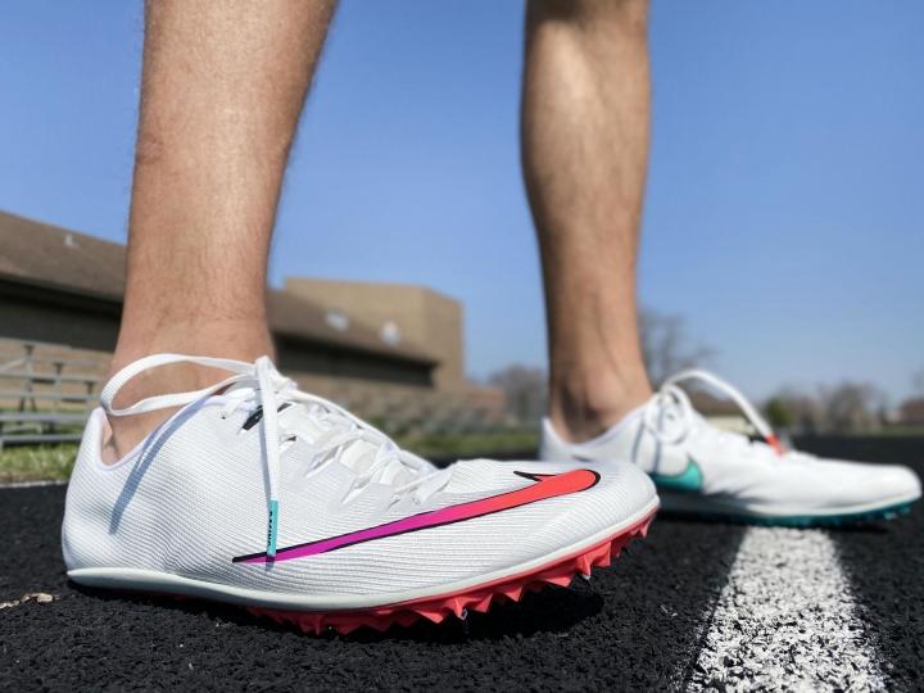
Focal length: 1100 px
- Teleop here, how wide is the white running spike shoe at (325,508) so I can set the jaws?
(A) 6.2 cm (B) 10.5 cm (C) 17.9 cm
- B
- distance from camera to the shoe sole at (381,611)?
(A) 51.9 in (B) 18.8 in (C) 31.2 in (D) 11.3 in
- B
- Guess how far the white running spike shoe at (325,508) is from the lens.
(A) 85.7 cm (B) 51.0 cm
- B
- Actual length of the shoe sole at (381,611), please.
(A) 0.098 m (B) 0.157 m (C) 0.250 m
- C
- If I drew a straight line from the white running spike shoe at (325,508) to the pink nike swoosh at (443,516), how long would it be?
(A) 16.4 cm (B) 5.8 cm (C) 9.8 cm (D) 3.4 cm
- B
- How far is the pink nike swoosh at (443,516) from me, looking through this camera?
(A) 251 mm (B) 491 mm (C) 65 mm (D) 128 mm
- B
